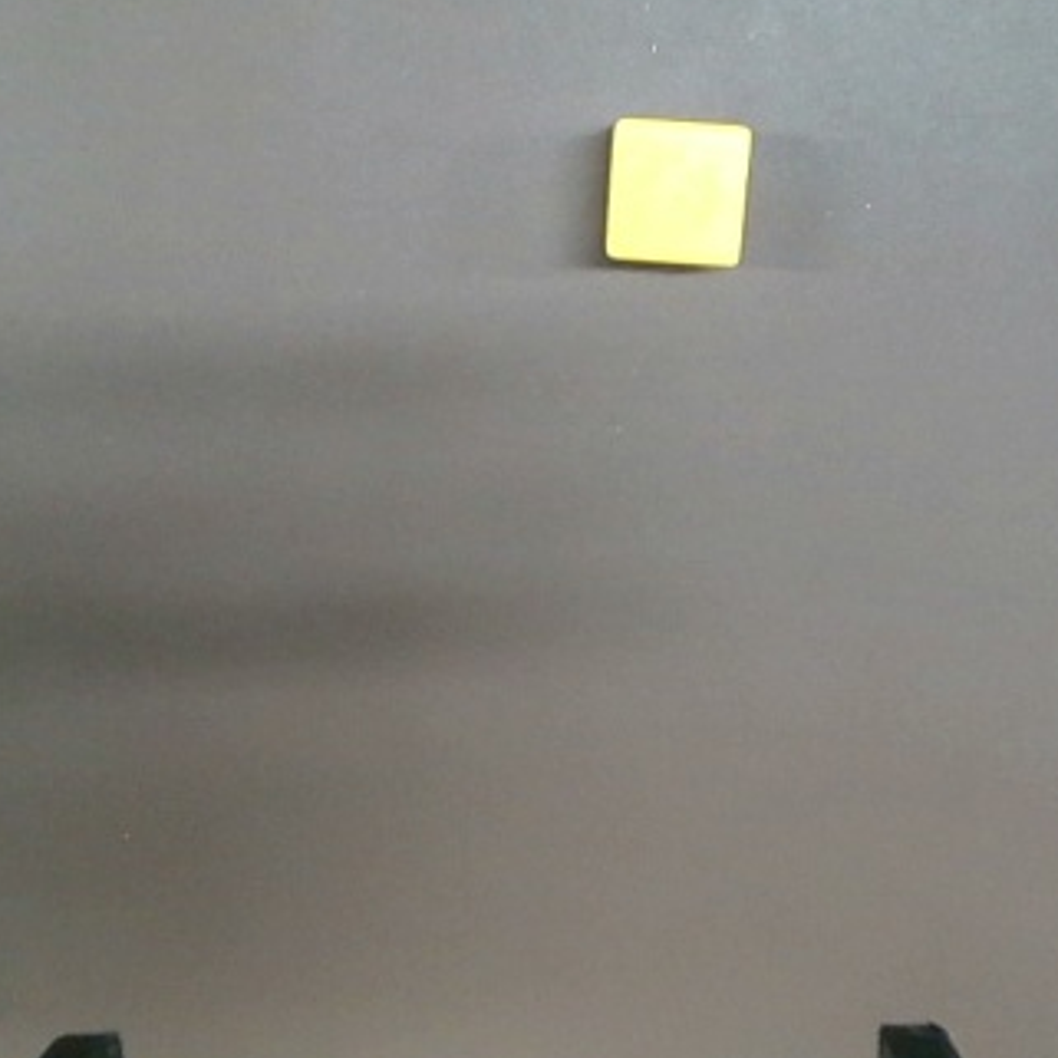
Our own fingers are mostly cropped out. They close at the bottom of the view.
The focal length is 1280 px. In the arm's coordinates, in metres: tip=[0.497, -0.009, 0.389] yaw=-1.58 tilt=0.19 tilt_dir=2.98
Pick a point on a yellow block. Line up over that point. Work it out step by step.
Yellow block: pixel (680, 169)
Where the gripper would land: (578, 452)
Offset right in the image ≈ 0.039 m
Offset up in the image ≈ 0.113 m
Image right, in the arm's axes = (cos(yaw), sin(yaw)) = (cos(-1.58), sin(-1.58)) = (-0.009, -1.000)
Image up, in the arm's axes = (-sin(yaw), cos(yaw)) = (1.000, -0.009)
Move = offset right × image right + offset up × image up = 0.039 × (-0.009, -1.000) + 0.113 × (1.000, -0.009) = (0.113, -0.040) m
Goal = tip + move = (0.497, -0.009) + (0.113, -0.040) = (0.610, -0.049) m
Distance to move = √(0.113² + (-0.040)²) = 0.120 m
Lined up to begin with (within 0.02 m)? 0.120 ≥ 0.02, so no
